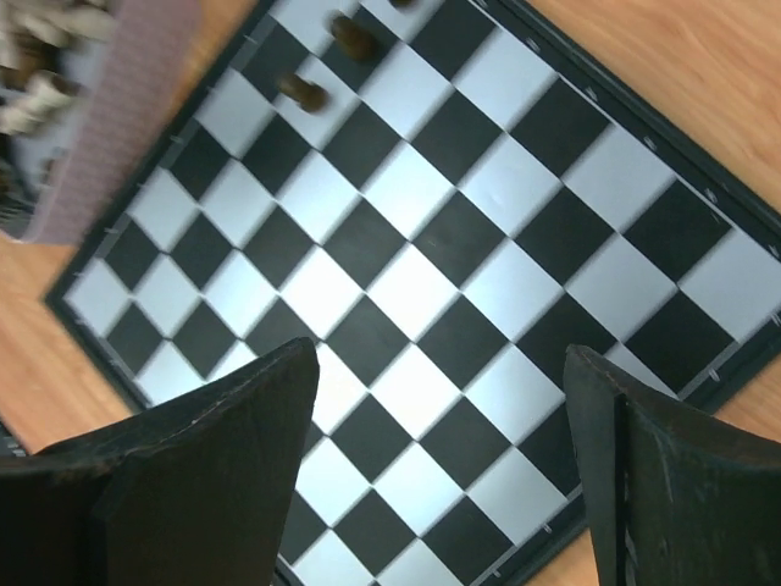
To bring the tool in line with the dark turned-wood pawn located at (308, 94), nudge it left.
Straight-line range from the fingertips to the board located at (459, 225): 4.7in.
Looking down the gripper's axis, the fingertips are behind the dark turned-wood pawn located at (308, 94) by 6.3in.
